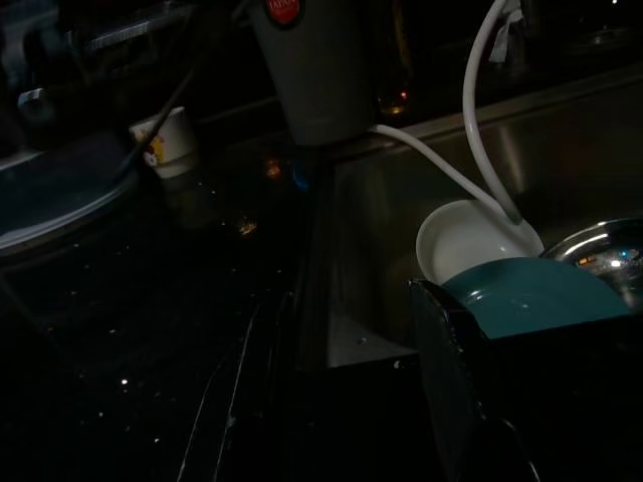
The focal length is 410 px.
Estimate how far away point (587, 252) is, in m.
0.378
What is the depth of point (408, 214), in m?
0.482
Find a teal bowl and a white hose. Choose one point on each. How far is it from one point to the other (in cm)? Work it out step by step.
Teal bowl: at (516, 295), depth ≈ 32.5 cm
White hose: at (394, 133), depth ≈ 45.0 cm
Difference across the image ≈ 17.7 cm
Depth difference = 45.0 − 32.5 = 12.5 cm
Distance = √(difference across the image² + depth difference²) = √(17.7² + 12.5²) = 21.7 cm
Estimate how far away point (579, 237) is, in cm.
38.1
